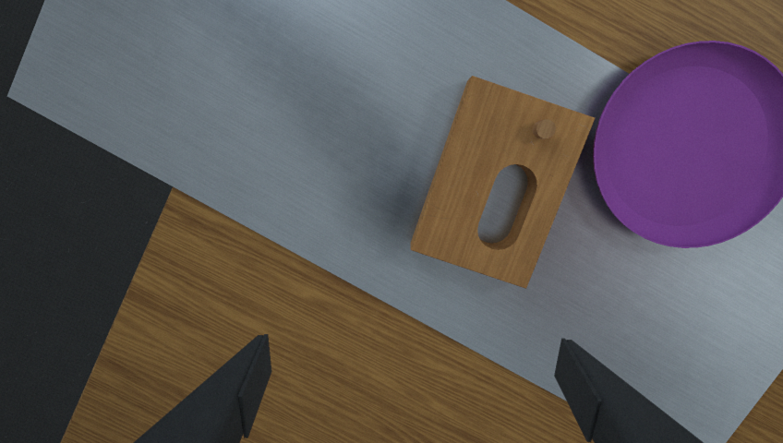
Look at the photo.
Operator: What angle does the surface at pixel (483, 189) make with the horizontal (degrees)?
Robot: 0
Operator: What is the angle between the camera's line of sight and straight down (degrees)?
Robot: 9
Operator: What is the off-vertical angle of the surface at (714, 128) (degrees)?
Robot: 90
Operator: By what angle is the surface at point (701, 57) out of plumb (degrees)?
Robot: 61
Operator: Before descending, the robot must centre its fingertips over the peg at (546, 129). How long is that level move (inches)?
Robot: 5
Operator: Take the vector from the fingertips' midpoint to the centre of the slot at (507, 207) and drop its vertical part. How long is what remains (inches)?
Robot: 3
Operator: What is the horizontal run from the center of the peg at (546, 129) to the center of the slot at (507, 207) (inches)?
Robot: 2
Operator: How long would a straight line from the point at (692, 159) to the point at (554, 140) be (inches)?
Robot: 4
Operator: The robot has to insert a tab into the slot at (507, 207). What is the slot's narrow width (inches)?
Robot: 1
